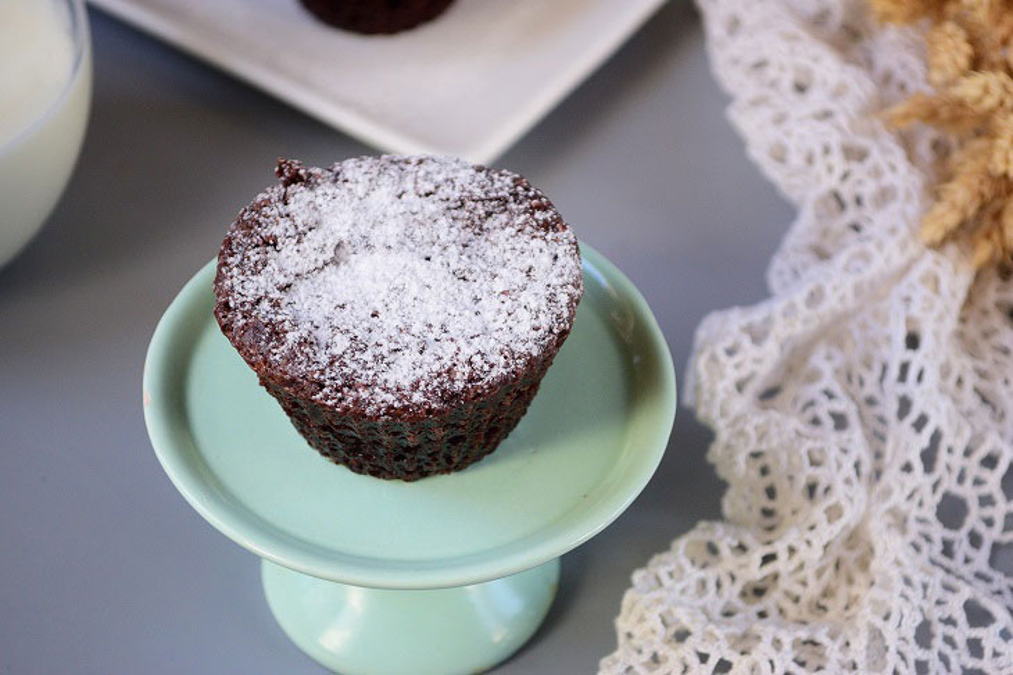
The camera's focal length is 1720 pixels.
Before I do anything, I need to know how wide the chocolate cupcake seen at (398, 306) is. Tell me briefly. The width across the chocolate cupcake seen at (398, 306) works out to 0.068 m.
